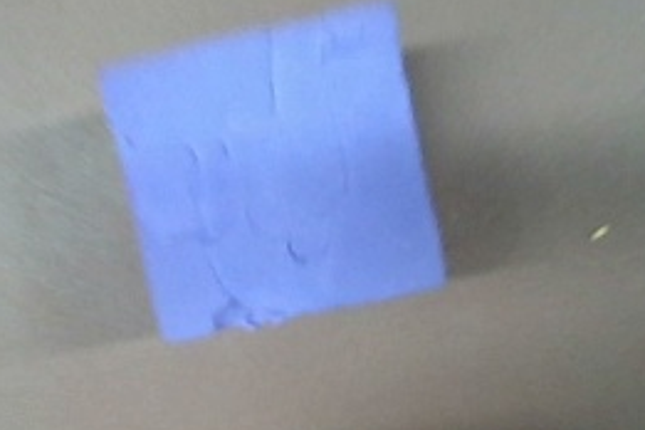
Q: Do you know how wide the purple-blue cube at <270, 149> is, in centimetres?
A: about 6.0 cm
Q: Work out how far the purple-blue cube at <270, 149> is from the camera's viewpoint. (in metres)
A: about 0.194 m
